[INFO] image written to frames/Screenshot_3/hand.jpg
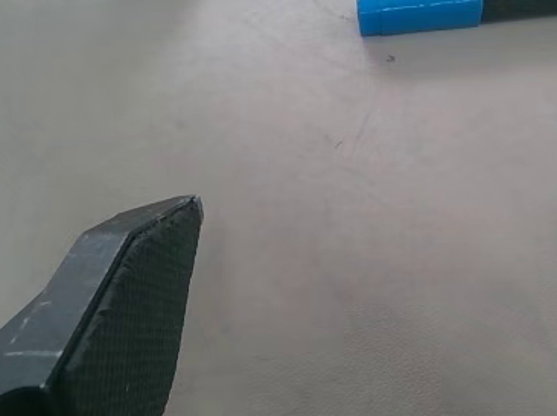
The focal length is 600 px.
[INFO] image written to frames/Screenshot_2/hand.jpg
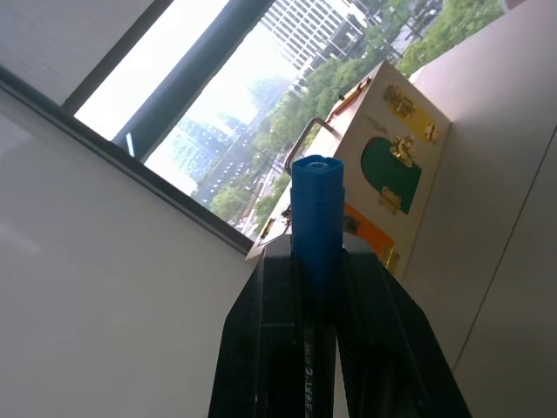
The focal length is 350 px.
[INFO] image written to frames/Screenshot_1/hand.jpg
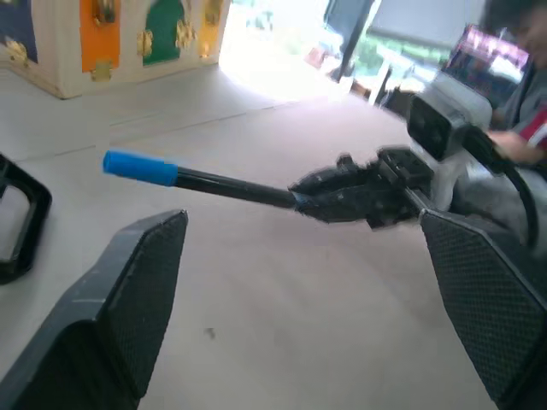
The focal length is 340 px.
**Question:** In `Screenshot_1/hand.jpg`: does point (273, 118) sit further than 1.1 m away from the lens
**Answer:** nope

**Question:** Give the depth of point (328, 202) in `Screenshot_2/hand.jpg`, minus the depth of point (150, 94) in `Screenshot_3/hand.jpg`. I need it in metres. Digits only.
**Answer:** -0.083

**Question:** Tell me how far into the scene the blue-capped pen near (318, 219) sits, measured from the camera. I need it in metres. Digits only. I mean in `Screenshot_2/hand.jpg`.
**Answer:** 0.076

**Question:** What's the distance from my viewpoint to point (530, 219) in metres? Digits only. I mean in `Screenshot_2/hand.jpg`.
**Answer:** 0.248

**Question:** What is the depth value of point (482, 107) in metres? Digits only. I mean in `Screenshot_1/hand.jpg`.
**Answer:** 0.224

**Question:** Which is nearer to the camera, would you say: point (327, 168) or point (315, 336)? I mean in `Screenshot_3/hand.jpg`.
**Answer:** point (315, 336)

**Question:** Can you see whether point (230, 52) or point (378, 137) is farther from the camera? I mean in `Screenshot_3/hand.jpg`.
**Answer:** point (230, 52)

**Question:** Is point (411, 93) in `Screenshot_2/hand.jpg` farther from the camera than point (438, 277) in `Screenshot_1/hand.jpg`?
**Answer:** yep

